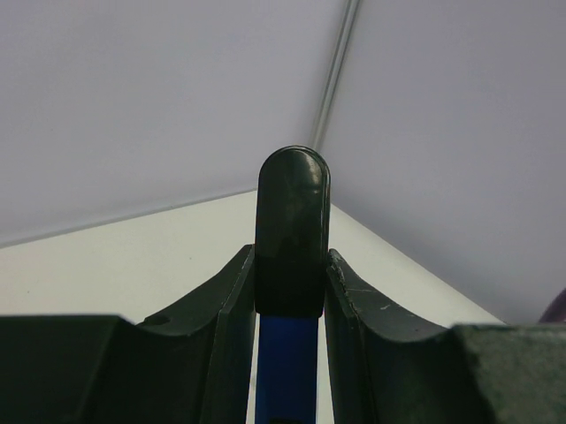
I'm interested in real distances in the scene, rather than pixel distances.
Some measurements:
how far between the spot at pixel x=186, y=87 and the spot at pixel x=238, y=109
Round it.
Approximately 14 centimeters.

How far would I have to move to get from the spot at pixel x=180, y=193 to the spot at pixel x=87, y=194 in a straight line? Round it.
Approximately 20 centimeters.

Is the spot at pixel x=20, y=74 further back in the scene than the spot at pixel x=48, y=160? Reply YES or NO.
NO.

